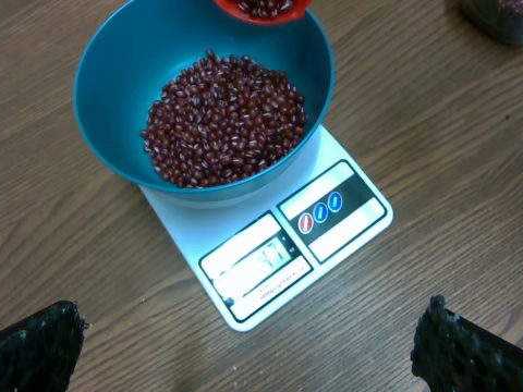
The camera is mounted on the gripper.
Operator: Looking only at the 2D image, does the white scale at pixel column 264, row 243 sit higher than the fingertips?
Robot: Yes.
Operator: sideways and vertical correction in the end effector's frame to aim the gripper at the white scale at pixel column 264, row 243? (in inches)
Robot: Go 0.3 in right and 3.0 in down.
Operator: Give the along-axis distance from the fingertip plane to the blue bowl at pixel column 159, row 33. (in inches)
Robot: That'd be 9.1 in.
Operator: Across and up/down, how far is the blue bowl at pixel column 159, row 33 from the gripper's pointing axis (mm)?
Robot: Go 73 mm left and 66 mm up.
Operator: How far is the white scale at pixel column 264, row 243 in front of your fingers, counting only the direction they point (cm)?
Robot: 15.4 cm ahead.
